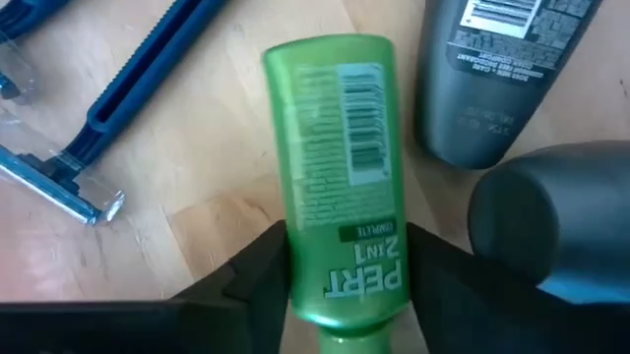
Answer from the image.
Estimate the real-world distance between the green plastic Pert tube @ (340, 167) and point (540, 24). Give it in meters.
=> Straight-line distance, the green plastic Pert tube @ (340, 167) to point (540, 24): 0.057 m.
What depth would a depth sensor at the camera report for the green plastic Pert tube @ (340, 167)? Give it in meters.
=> From the look of it, the green plastic Pert tube @ (340, 167) is 0.081 m from the camera.
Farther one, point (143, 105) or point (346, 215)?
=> Of point (143, 105) and point (346, 215), the more remote from the camera is point (143, 105).
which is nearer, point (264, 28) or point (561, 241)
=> For point (264, 28) versus point (561, 241), closer to the camera is point (561, 241).
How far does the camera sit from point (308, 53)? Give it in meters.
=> Along the camera's viewing axis, point (308, 53) is 0.079 m out.
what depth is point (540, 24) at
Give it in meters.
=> Point (540, 24) sits 0.073 m from the camera.
